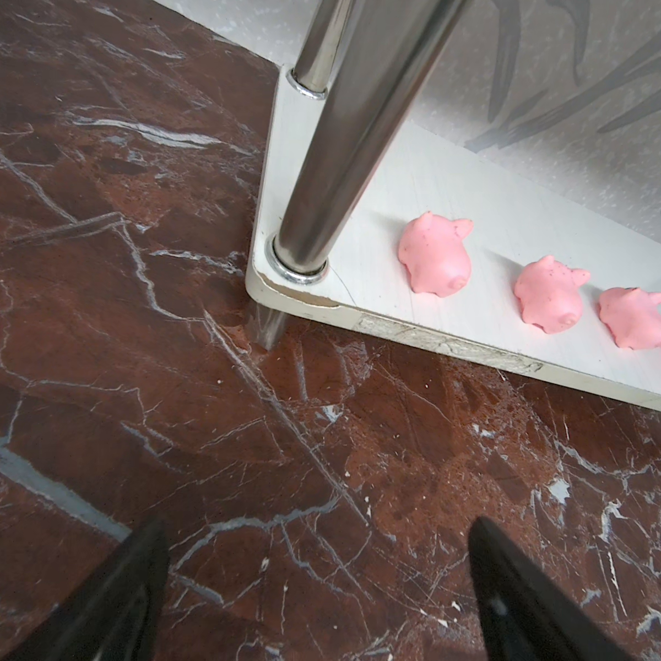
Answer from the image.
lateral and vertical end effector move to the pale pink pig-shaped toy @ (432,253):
0.057m to the right / 0.036m up.
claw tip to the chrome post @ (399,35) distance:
0.125m.
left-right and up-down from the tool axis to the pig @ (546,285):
0.133m to the right / 0.012m up.
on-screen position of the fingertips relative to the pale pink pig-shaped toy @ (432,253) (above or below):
Below.
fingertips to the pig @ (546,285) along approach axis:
0.141m.
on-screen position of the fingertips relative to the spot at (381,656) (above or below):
Above.
